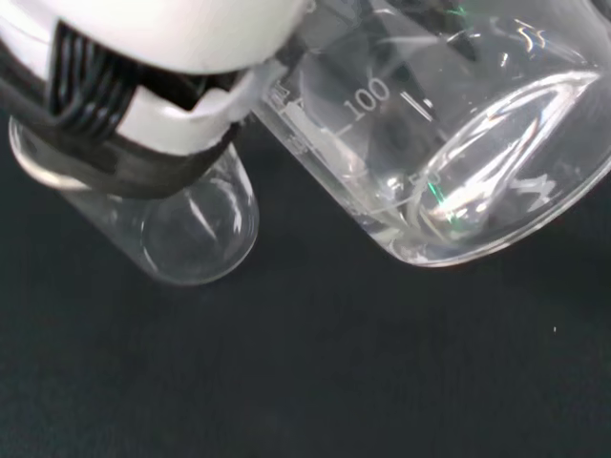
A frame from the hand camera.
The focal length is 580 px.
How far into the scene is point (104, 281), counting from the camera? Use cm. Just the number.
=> 28.0
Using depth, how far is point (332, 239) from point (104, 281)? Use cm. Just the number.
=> 11.1
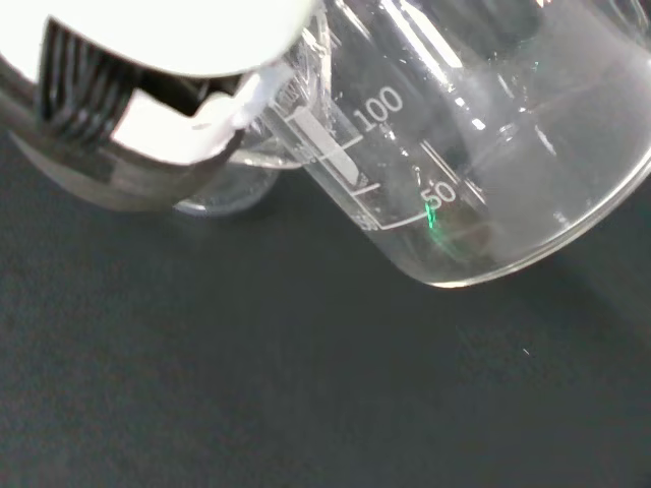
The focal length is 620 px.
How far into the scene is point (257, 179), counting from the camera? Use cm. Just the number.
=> 26.8
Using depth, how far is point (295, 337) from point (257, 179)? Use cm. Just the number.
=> 7.0
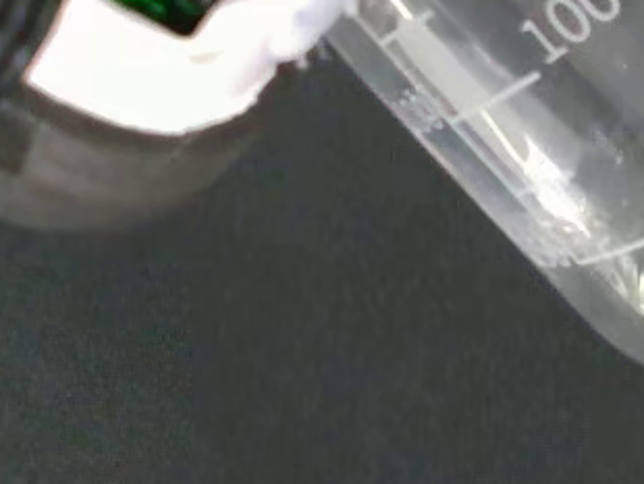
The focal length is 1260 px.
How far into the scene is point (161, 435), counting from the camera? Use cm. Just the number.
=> 24.8
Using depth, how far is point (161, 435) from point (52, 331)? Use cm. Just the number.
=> 2.8
